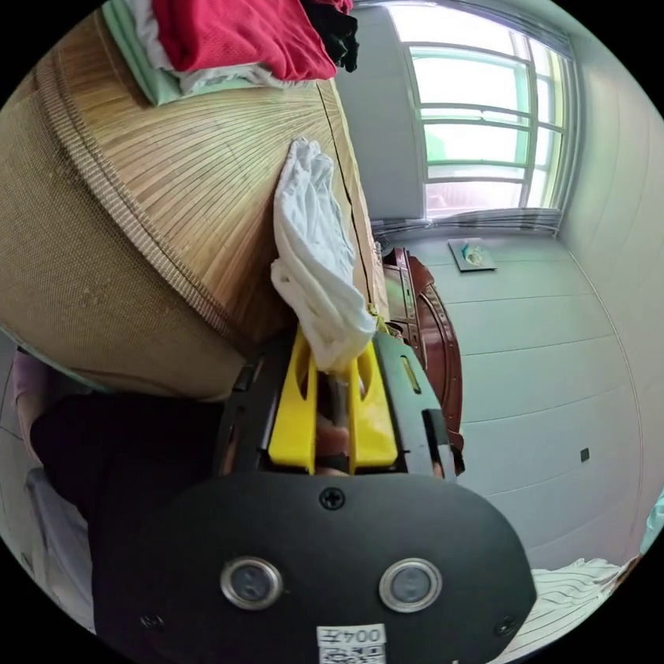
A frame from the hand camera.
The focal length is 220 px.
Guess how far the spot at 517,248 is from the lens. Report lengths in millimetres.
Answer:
2538 millimetres
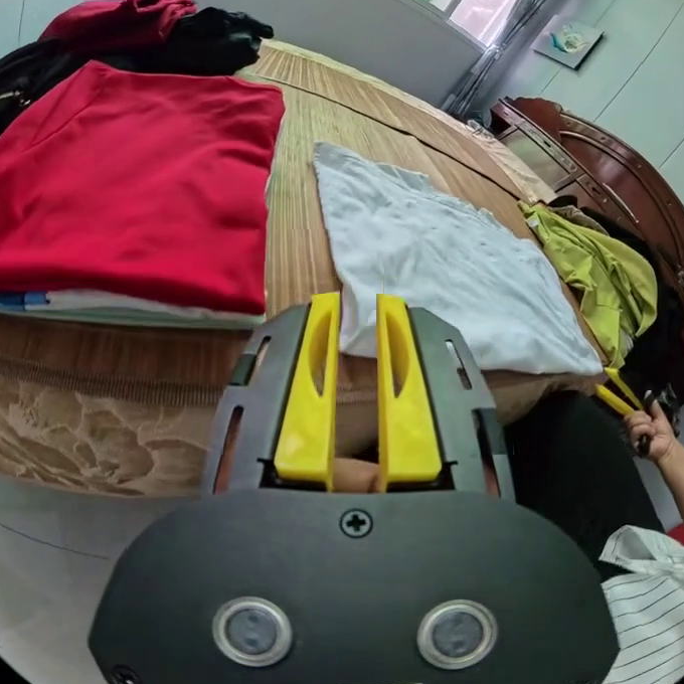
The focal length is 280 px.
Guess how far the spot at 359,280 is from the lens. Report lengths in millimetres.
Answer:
333 millimetres
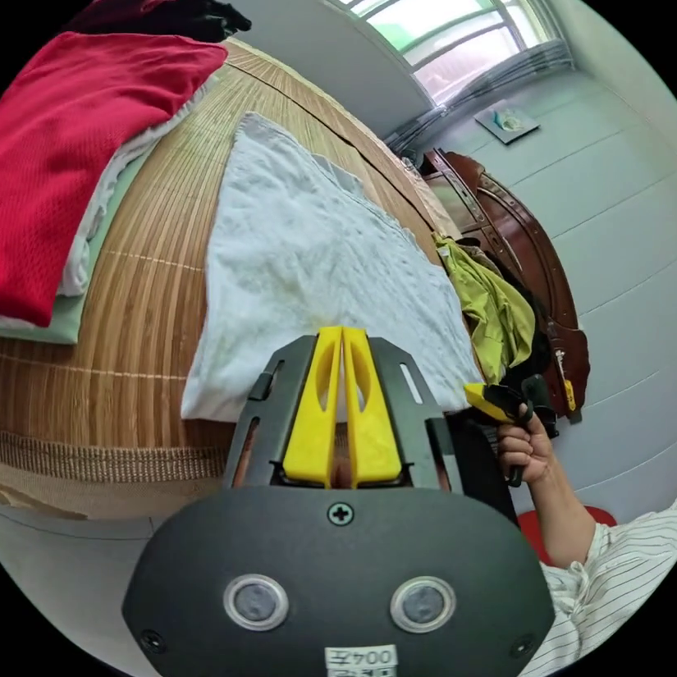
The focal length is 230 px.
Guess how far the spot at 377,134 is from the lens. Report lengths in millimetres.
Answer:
2161 millimetres
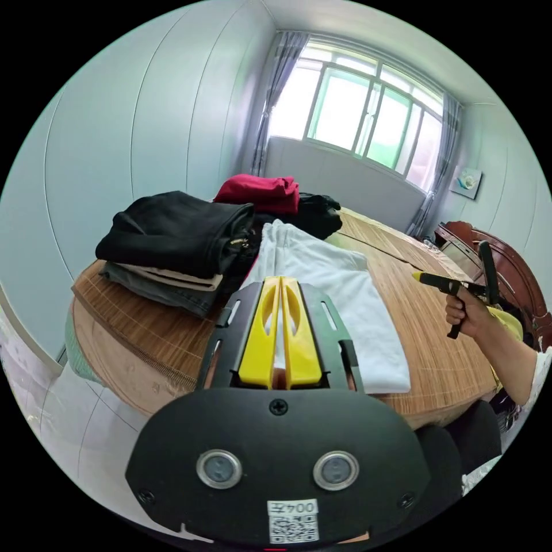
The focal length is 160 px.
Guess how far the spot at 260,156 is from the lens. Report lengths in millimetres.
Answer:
2222 millimetres
